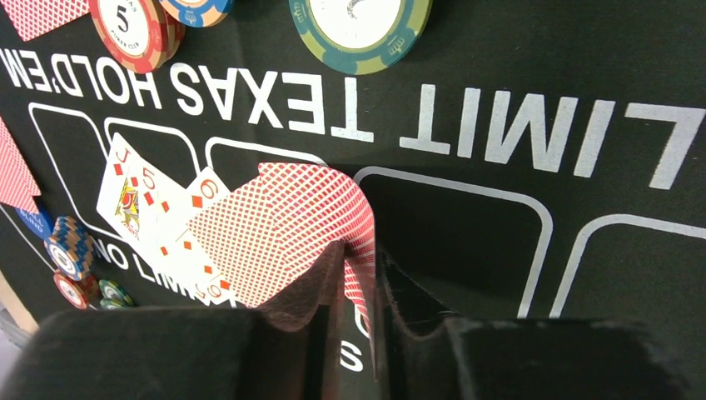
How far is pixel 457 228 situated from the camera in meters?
0.13

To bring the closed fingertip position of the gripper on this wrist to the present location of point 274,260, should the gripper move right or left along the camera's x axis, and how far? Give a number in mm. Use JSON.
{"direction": "left", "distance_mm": 41}

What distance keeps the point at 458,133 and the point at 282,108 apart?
0.221 ft

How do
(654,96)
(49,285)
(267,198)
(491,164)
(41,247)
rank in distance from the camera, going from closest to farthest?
(654,96), (491,164), (267,198), (41,247), (49,285)

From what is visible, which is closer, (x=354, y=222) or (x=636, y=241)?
(x=636, y=241)

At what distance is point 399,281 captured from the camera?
3.96 inches

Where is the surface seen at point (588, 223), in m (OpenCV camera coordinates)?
(0.069, 0.006, 0.108)

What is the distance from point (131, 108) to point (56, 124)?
0.276 feet

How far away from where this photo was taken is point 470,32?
0.324 feet

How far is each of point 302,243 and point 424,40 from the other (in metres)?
0.10

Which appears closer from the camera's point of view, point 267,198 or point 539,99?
point 539,99

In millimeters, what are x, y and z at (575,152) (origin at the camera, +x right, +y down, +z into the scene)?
(61, -15, 101)

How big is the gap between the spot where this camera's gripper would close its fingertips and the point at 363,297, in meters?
0.02

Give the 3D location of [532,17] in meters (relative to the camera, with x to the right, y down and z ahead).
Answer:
(0.044, -0.047, 0.091)

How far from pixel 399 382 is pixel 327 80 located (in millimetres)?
97

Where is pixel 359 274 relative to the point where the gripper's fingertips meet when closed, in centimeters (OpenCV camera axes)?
(0.2, 0.3, 0.3)

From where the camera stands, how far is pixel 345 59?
9.8 cm

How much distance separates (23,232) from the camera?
34.4 centimetres

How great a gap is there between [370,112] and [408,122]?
1.4 centimetres

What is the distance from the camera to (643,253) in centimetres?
10.5

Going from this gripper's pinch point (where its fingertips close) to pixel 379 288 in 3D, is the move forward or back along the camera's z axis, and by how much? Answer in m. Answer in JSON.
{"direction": "back", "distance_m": 0.030}

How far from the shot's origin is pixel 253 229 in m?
0.18

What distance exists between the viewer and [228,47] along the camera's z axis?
137 millimetres

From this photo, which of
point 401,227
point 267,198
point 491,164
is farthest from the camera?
point 267,198

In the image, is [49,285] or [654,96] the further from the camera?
[49,285]

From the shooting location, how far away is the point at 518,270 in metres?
0.13

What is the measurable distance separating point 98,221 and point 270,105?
20.1 centimetres
